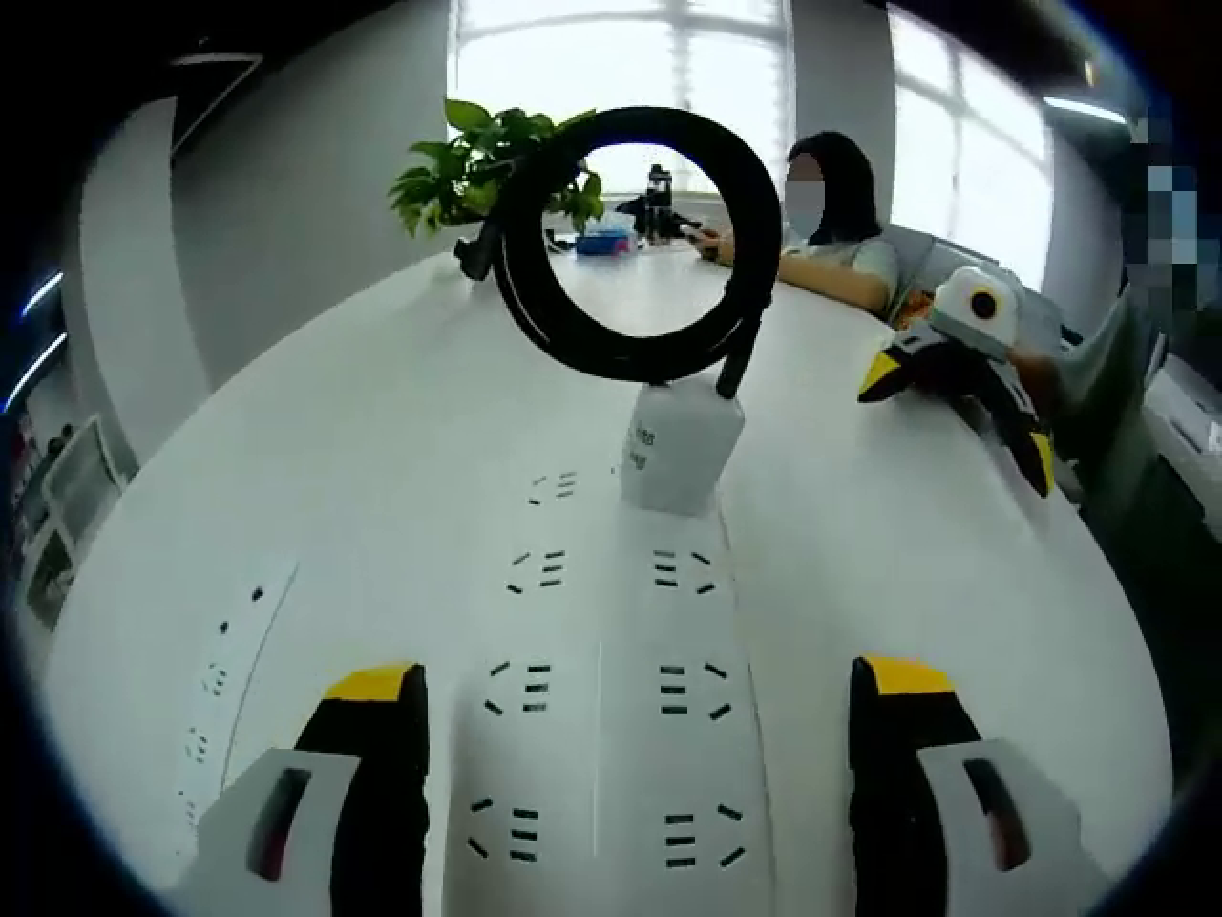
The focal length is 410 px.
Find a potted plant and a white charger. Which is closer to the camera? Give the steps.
Potted plant: at (478, 165), depth ~ 44.6 cm
White charger: at (680, 444), depth ~ 13.9 cm
Compare the depths: 13.9 < 44.6
Closer: white charger
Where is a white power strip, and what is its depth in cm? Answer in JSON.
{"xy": [602, 736], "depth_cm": 9.0}
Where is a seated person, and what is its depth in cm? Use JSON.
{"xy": [825, 218], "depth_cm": 64.7}
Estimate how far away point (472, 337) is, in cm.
41.3
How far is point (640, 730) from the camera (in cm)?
9.2
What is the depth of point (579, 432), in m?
0.257
